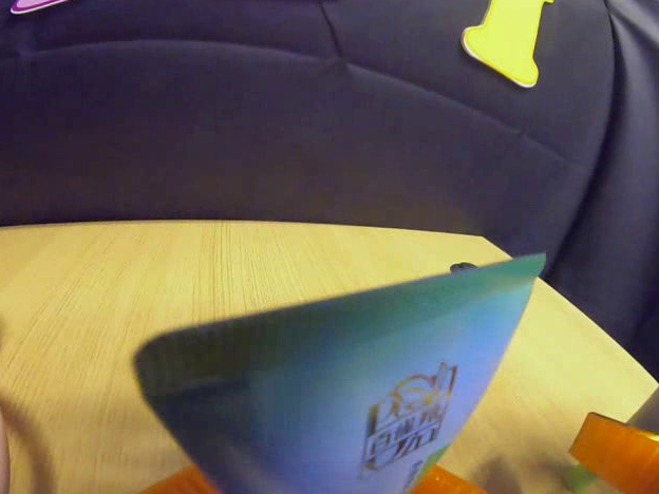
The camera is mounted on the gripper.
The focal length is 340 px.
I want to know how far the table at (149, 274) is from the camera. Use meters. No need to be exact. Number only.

0.28

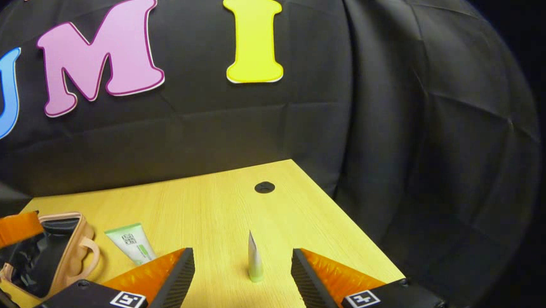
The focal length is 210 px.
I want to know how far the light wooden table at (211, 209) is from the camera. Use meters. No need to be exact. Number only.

0.46

